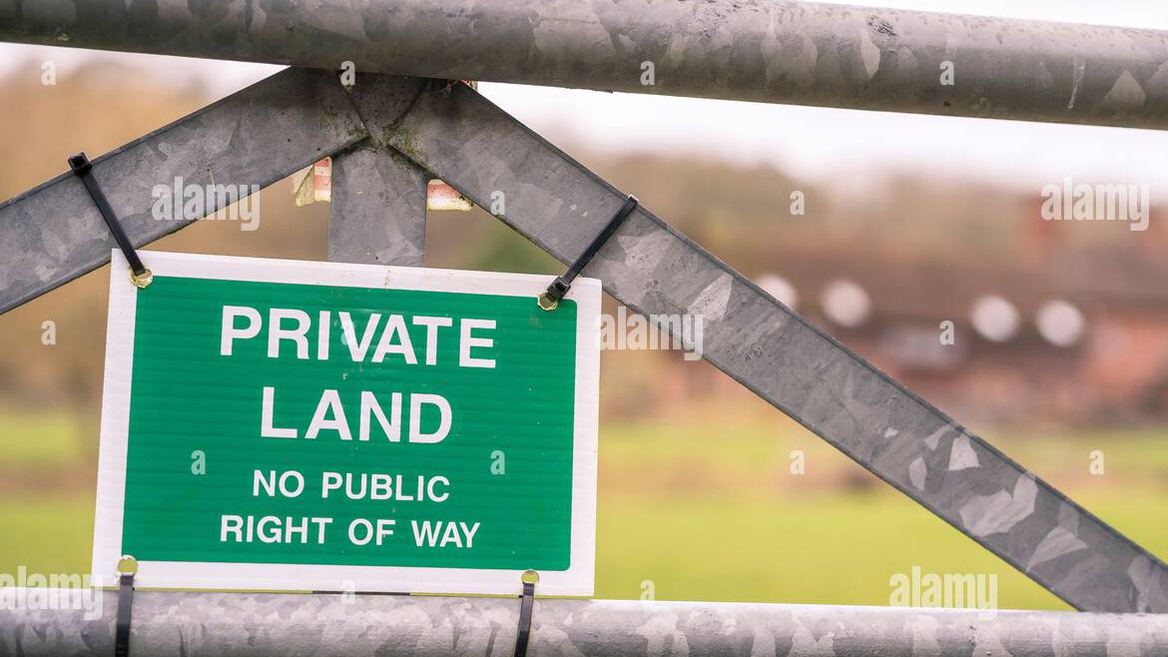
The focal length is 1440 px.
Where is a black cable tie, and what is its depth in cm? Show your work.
Position in the image: (111, 218)
Endpoints: (72, 155), (146, 284)
Size in pixels = sqrt((146 - 72)^2 + (284 - 155)^2) = 149 px
Real size ≈ 8.0 cm
Depth = focal length * real size / size in pixels = 1440 * 8.0 / 149 = 77.3 cm
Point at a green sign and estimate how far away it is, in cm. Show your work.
Position in the image: (346, 426)
Endpoints: (105, 415), (592, 442)
Size in pixels = sqrt((592 - 105)^2 + (442 - 415)^2) = 488 px
Real size ≈ 26.6 cm
Depth = focal length * real size / size in pixels = 1440 * 26.6 / 488 = 78.5 cm
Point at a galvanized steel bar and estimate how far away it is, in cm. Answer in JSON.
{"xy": [370, 237], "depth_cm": 80.3}
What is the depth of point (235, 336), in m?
0.780
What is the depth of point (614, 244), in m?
0.811
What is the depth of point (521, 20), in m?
0.767
